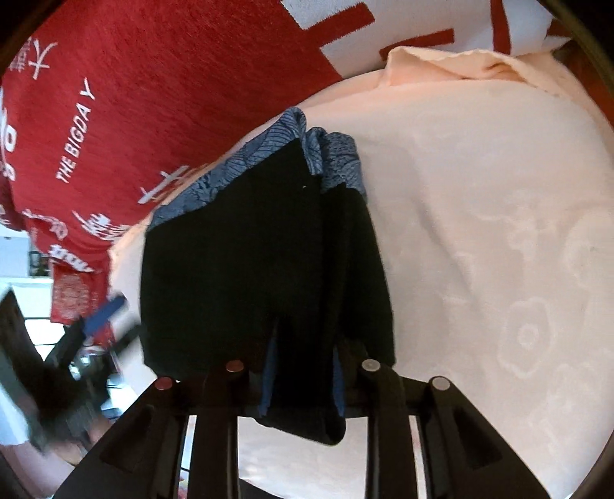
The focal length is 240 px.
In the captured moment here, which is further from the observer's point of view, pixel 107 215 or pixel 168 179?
pixel 107 215

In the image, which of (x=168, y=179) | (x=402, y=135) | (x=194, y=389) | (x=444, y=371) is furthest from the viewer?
(x=168, y=179)

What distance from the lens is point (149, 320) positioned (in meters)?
0.183

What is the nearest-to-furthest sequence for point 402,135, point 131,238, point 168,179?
point 402,135 → point 168,179 → point 131,238

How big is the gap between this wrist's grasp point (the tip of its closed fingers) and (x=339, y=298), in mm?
30

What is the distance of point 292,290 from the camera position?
123mm

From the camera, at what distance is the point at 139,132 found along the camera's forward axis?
0.603ft

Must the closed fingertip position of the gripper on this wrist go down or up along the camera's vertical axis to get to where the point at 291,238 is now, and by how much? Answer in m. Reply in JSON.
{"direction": "up", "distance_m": 0.049}

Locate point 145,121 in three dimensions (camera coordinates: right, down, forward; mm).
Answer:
(-164, -144, 171)

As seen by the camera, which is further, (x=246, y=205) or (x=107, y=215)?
(x=107, y=215)

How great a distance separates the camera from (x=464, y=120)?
11.2 centimetres

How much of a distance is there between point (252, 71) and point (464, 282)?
208mm

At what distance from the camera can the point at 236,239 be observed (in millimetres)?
155

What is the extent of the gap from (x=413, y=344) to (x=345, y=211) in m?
0.088

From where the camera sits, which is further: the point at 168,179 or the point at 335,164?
the point at 168,179

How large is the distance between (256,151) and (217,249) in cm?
7.7

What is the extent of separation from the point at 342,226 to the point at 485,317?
0.098 meters

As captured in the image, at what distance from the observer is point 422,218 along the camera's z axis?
131mm

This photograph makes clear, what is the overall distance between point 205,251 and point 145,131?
0.541ft

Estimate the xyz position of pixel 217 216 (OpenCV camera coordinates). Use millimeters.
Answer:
(-66, -34, 169)

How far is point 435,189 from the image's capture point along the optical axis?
0.414ft

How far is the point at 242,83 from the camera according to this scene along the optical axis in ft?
0.490

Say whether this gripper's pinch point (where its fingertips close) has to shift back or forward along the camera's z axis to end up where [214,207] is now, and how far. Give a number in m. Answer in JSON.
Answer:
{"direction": "forward", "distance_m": 0.044}

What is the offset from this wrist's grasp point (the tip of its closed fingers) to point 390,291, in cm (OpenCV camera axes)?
(5.2, -1.8, 1.0)

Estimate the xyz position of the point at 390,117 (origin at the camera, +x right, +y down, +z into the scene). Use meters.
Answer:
(0.063, -0.105, 0.143)

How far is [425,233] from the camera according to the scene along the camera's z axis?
0.424 ft

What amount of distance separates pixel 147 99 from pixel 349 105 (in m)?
0.184
